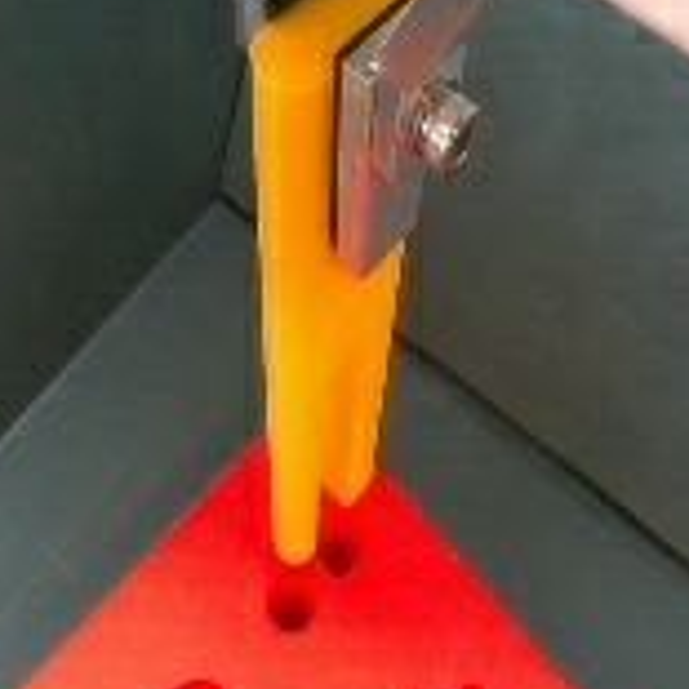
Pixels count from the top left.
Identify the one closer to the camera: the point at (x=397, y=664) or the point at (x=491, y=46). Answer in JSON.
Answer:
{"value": "point at (x=397, y=664)"}
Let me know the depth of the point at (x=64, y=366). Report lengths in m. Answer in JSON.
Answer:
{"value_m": 0.348}
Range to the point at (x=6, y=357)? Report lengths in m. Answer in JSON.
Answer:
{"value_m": 0.320}
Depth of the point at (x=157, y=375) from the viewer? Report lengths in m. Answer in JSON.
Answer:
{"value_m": 0.353}
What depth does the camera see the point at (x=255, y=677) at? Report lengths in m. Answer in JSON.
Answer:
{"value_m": 0.243}
